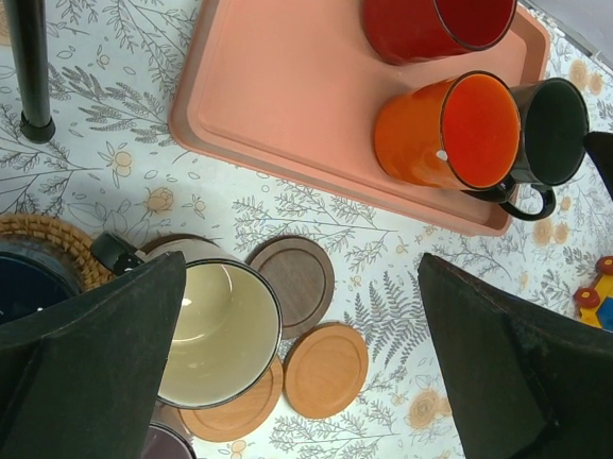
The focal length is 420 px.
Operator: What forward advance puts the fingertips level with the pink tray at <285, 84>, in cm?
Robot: Close to 20.4 cm.
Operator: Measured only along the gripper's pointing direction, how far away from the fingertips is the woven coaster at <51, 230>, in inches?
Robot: Still 3.2 in.
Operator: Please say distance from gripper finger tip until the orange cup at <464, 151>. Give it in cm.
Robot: Around 24.6 cm to the orange cup at <464, 151>.
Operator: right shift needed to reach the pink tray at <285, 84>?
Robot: No
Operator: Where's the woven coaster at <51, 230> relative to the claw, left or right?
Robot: Left, judging by the image.
